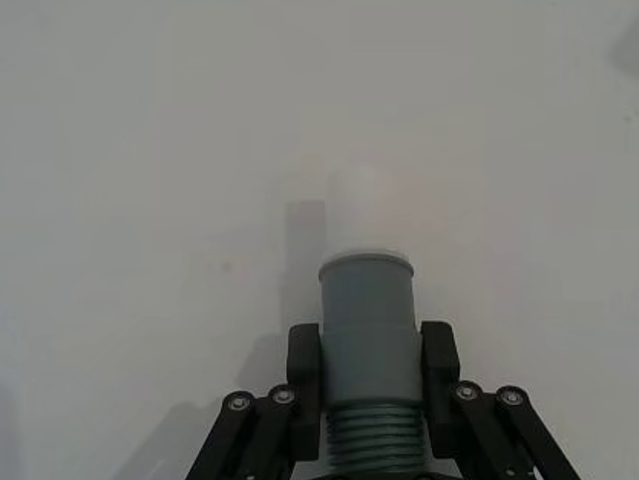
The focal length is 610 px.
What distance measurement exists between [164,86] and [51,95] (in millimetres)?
43

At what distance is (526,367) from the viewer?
0.170 m

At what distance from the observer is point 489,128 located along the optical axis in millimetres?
216

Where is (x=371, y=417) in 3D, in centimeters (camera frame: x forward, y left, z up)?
(14.6, -1.3, -4.4)

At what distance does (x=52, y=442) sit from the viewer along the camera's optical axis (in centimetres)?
17.0

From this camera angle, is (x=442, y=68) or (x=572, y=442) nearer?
(x=572, y=442)

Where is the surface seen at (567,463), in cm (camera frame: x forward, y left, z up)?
(12.1, -5.2, -4.7)

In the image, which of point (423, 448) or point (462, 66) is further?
point (462, 66)

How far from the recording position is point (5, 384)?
7.04 inches

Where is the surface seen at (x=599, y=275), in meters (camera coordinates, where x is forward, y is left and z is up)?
(0.184, -0.088, -0.011)

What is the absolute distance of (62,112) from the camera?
231mm

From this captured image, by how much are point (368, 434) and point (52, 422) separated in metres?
0.093

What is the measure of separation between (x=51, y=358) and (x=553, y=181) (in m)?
0.171

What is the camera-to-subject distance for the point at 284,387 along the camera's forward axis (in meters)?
0.149

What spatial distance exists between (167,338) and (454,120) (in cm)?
12.5

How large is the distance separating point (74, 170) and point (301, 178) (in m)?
0.080

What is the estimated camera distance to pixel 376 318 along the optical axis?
0.156m

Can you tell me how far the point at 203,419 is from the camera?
0.561ft

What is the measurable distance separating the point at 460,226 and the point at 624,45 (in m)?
0.109

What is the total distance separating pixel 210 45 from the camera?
245 mm
